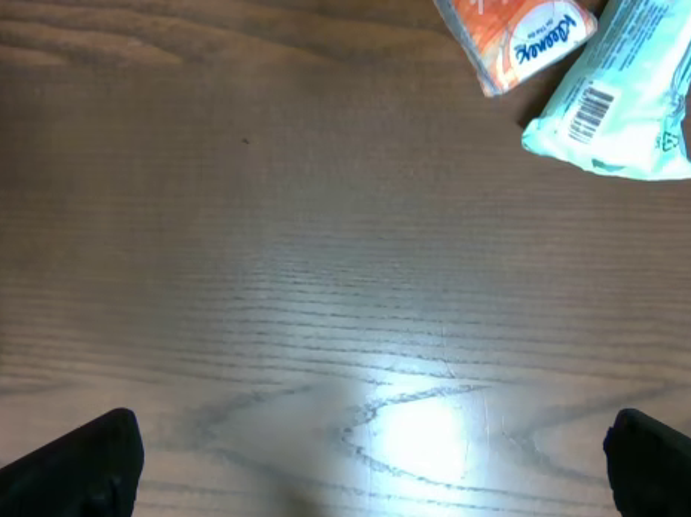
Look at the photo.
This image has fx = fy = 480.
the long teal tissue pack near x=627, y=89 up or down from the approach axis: up
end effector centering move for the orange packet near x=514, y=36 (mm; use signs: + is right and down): 64, -71
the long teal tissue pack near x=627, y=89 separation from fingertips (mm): 196
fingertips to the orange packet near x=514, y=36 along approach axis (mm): 160
